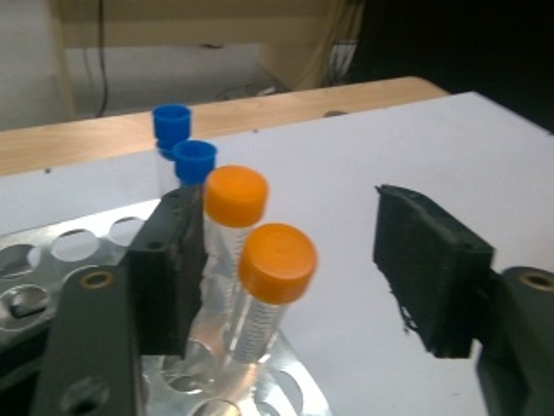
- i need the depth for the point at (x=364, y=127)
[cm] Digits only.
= 45.0
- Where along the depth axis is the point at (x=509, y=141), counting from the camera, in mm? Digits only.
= 490
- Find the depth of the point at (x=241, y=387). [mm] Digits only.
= 127
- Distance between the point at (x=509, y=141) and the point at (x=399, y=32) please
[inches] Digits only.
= 40.5
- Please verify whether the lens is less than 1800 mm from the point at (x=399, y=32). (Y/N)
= Y
